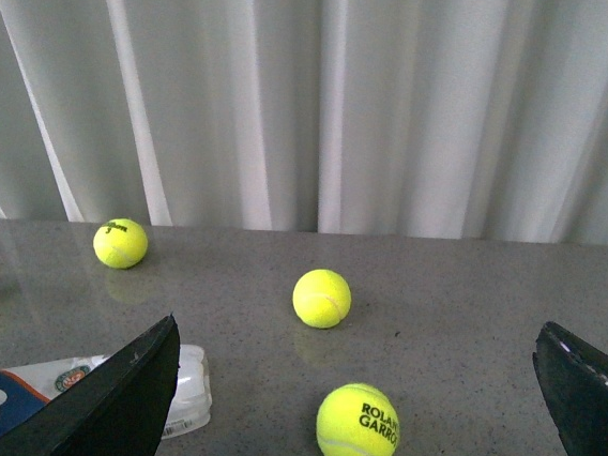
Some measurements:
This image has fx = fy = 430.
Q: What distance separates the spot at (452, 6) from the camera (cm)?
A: Approximately 53.4cm.
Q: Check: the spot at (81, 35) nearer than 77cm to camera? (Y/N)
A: Y.
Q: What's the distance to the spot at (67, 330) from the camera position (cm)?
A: Approximately 50.2cm.
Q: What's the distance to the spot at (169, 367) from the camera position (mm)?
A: Approximately 95mm.
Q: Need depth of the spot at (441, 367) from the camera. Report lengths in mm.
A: Approximately 451mm.
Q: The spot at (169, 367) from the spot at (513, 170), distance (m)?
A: Approximately 0.696m.
